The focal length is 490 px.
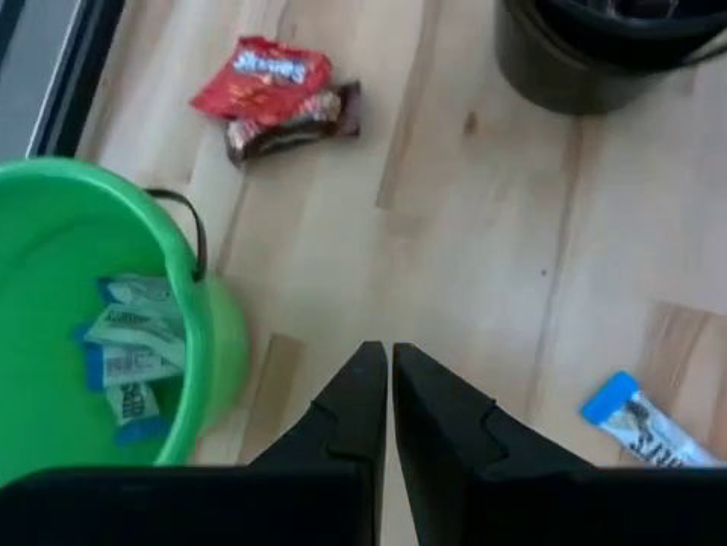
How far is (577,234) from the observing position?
306 mm

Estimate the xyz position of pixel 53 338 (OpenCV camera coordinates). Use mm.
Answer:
(-188, 40, 288)

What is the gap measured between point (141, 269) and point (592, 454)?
294 mm

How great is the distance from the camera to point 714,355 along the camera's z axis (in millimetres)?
287

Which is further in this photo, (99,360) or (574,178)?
(574,178)

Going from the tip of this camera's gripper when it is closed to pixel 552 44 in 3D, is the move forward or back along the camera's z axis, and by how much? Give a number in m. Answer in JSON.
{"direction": "forward", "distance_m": 0.118}

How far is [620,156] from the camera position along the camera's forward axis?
1.015ft

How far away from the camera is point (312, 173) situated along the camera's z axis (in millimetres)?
332

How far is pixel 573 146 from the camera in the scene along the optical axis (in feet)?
1.029

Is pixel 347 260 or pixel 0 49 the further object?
pixel 0 49

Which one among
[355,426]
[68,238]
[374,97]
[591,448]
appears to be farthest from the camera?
[374,97]

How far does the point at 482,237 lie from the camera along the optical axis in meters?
0.313

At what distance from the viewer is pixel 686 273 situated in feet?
0.969

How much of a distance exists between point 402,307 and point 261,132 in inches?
5.65

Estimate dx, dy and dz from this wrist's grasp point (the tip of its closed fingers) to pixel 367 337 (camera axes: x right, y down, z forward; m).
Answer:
(-0.004, 0.021, 0.203)

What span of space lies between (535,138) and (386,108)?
0.323 ft

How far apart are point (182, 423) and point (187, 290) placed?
0.051 metres

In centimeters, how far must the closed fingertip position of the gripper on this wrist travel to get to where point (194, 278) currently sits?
10.6

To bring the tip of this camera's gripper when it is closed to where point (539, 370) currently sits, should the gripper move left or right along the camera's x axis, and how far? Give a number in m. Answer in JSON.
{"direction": "right", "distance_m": 0.100}

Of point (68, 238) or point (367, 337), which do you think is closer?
point (68, 238)

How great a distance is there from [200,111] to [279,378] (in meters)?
0.197

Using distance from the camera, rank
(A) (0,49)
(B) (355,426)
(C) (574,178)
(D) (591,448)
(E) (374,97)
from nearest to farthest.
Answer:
(B) (355,426), (D) (591,448), (C) (574,178), (E) (374,97), (A) (0,49)

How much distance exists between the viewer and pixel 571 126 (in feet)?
1.035

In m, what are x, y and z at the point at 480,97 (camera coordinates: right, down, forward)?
(0.077, -0.115, 0.325)

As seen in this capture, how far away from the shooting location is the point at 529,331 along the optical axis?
30.1 centimetres

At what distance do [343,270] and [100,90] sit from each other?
23.3 centimetres

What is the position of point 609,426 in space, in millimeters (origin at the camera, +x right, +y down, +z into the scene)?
(139, 87, 281)
